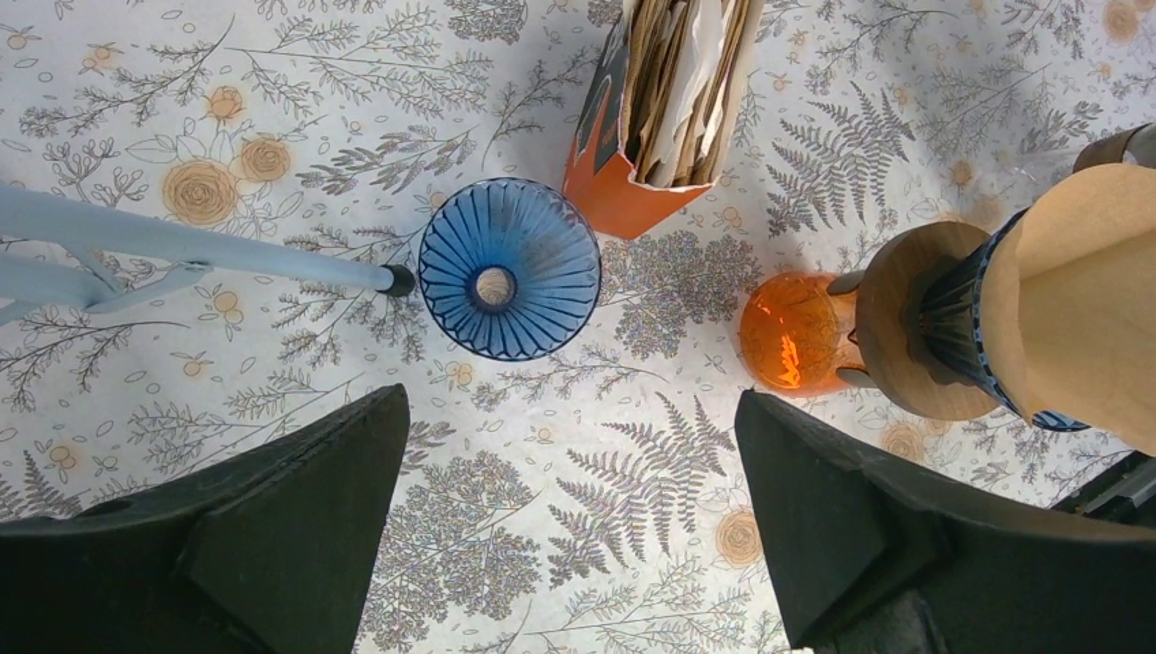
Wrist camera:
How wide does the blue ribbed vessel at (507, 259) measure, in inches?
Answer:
Just about 3.7 in.
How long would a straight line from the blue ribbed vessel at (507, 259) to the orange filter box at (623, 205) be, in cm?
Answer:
About 8.8 cm apart.
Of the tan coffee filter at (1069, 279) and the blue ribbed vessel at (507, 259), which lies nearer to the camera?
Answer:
the tan coffee filter
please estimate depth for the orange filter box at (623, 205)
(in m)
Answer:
Close to 0.313 m.
